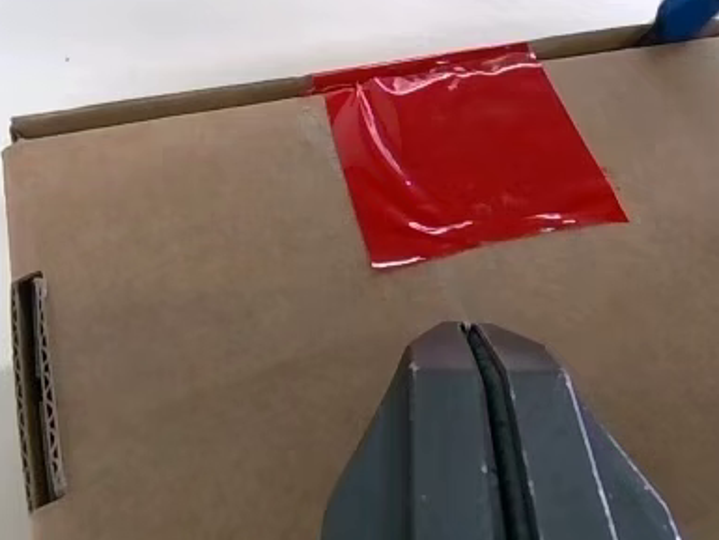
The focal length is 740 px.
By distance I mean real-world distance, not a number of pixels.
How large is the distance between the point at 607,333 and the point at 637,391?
0.010m

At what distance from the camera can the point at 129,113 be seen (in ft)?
0.454

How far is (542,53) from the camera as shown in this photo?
6.12 inches

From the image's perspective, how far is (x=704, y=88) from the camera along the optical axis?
0.493ft

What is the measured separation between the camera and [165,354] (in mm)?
107

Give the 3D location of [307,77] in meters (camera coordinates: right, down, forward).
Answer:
(-0.010, -0.037, 0.145)

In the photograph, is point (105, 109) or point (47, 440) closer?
point (47, 440)

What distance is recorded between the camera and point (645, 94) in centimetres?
14.8

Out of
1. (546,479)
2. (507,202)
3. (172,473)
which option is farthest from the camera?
(507,202)

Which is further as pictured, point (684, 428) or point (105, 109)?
point (105, 109)

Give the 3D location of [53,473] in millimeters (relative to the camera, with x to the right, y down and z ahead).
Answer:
(-40, 27, 97)

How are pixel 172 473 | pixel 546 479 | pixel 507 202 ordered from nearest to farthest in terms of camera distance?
pixel 546 479
pixel 172 473
pixel 507 202

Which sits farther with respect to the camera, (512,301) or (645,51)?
(645,51)

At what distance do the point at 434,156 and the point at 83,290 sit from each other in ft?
0.209

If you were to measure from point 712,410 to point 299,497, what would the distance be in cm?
6.1

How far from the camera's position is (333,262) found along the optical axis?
11.7 centimetres

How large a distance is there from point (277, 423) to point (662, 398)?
0.183ft

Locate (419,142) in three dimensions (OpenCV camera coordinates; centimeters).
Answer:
(1.1, -2.3, 13.6)

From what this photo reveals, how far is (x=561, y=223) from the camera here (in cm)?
12.6

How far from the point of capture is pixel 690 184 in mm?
134

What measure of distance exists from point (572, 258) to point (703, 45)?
7.4 cm

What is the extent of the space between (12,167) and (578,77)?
0.108 meters

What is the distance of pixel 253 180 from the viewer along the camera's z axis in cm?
12.7
